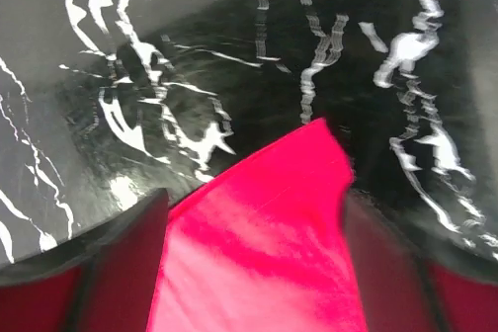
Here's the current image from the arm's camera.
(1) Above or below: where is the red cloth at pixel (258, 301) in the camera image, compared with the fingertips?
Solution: below
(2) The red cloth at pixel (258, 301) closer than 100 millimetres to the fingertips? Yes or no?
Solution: yes
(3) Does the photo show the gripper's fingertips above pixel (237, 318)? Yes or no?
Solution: yes
